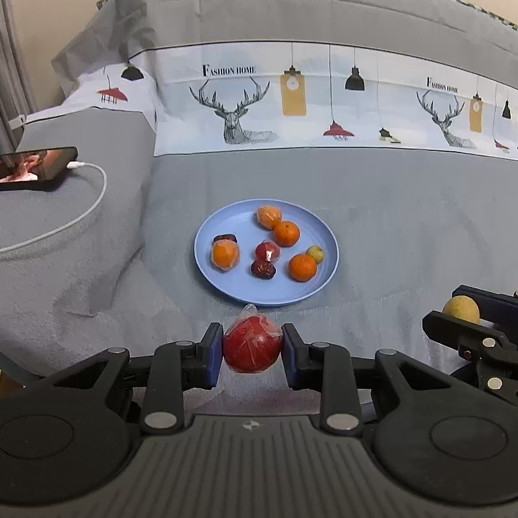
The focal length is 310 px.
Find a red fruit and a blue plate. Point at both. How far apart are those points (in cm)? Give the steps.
Red fruit: at (252, 344), depth: about 13.0 cm
Blue plate: at (236, 218), depth: about 46.9 cm
Difference in the image plane: about 9.8 cm
Depth difference = 46.9 - 13.0 = 33.9 cm
Straight-line distance = sqrt(difference in the image plane^2 + depth difference^2) = sqrt(9.8^2 + 33.9^2) = 35.3 cm
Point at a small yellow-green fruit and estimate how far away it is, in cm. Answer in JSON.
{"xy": [460, 307], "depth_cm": 14.6}
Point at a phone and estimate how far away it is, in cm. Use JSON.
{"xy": [30, 169], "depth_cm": 29.2}
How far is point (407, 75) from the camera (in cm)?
65.5
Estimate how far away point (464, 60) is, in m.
0.616
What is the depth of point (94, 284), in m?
0.271
